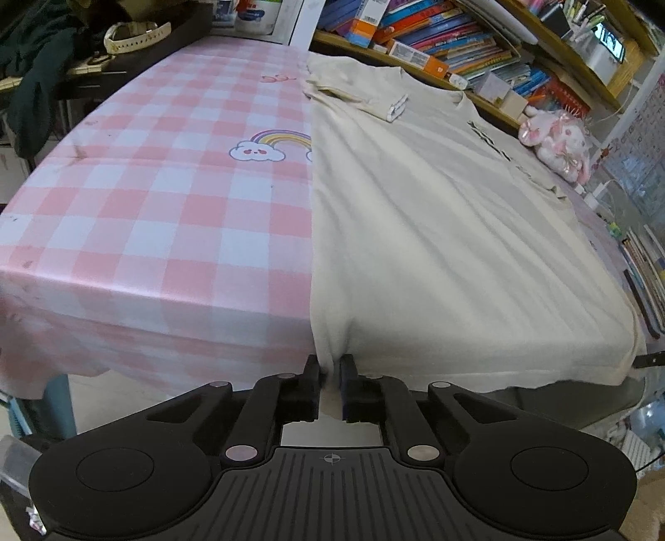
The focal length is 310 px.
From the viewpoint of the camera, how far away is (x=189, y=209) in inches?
6.16

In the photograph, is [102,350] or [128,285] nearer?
[128,285]

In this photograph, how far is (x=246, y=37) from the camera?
0.48 meters

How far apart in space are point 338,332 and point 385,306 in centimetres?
3.0

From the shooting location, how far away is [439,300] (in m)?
0.17

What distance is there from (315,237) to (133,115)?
0.660 ft

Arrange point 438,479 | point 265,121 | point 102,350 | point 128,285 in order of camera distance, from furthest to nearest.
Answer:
1. point 265,121
2. point 102,350
3. point 128,285
4. point 438,479

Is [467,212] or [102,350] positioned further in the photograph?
[467,212]

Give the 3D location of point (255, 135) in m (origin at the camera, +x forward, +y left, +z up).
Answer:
(0.221, 0.062, 0.119)

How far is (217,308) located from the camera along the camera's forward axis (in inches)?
5.18

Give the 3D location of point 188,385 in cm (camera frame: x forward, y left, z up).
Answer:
(17.4, 9.2, -6.3)

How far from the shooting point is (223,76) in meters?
0.28

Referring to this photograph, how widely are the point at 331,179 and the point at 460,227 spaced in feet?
0.36

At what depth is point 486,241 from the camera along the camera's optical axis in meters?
0.23

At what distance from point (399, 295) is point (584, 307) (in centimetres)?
24.8

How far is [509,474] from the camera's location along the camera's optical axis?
47mm

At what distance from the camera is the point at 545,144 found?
22.62 inches

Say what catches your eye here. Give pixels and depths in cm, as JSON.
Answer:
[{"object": "cream shirt", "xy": [437, 232], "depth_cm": 20.9}, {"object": "pink checked tablecloth", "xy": [166, 199], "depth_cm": 15.5}]
